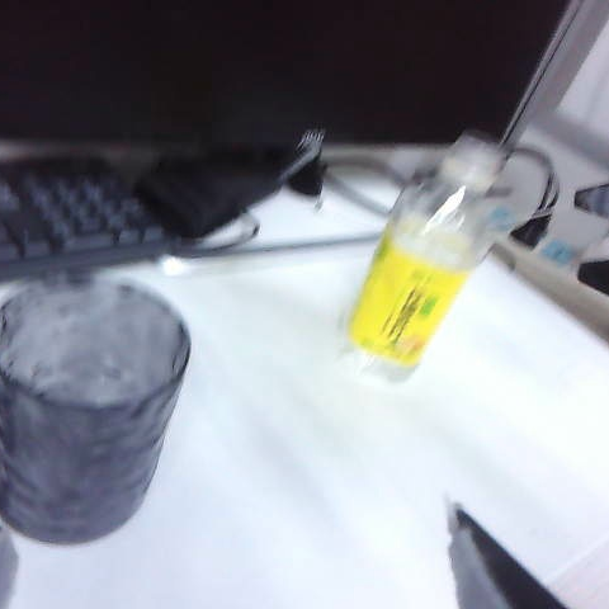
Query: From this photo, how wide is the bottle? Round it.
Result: 0.05 m
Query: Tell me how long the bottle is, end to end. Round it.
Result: 0.17 m
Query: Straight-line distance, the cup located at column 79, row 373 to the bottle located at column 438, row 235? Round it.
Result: 0.21 m
